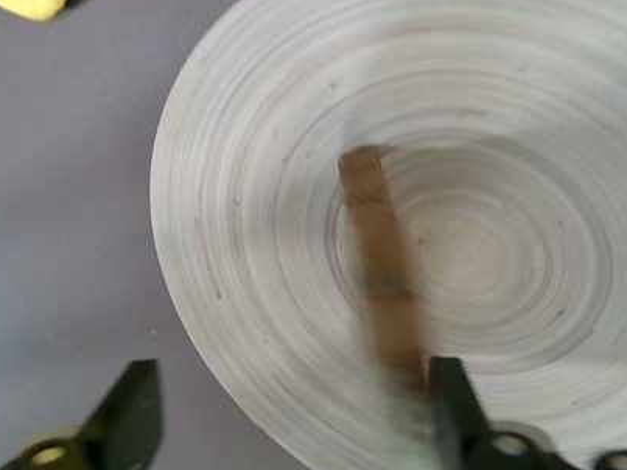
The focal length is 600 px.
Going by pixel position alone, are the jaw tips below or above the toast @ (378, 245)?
below
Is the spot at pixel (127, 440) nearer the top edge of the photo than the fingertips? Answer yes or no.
no
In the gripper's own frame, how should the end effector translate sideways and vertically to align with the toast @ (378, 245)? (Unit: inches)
right: 1.1, up: 0.9
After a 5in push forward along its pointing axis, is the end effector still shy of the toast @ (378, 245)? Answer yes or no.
no
